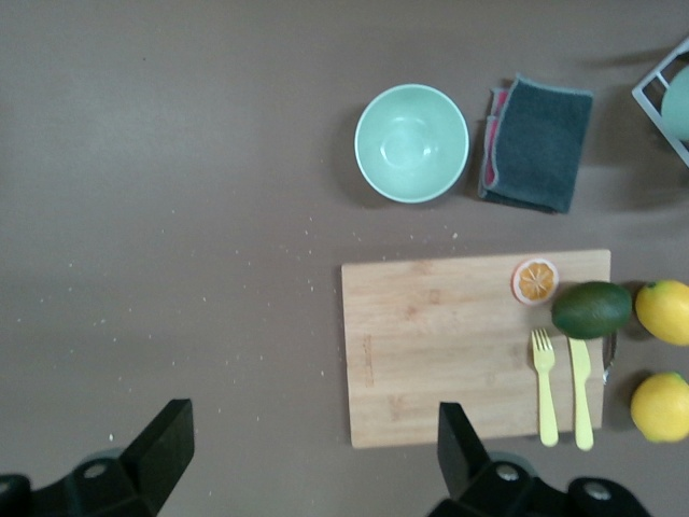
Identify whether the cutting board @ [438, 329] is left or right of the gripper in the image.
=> right
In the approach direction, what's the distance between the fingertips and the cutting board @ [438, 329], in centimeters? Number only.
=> 33.8
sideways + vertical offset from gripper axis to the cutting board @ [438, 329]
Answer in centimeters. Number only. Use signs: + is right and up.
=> [12.6, -6.4]
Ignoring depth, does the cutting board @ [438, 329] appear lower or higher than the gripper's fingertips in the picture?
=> higher
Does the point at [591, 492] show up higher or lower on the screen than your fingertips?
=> lower
